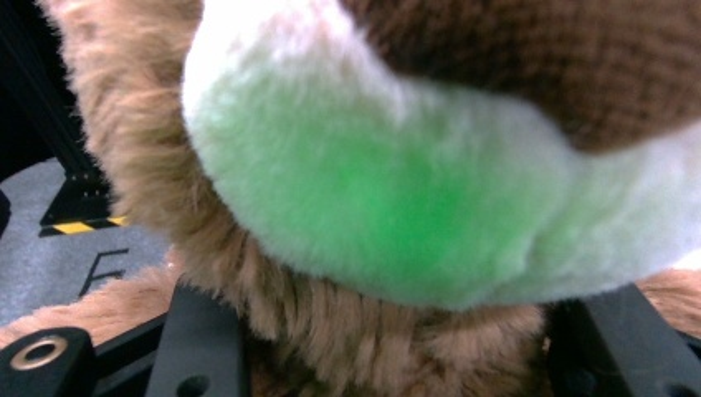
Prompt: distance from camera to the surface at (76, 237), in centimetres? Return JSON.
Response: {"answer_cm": 118.4}

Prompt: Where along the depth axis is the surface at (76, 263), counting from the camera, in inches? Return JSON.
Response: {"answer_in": 43.7}

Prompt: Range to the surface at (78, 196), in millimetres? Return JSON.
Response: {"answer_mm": 1270}

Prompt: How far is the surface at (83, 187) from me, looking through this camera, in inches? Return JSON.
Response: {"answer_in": 50.7}

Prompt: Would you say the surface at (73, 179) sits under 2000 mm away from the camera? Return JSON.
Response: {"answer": true}

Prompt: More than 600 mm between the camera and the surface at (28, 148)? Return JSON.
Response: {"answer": true}

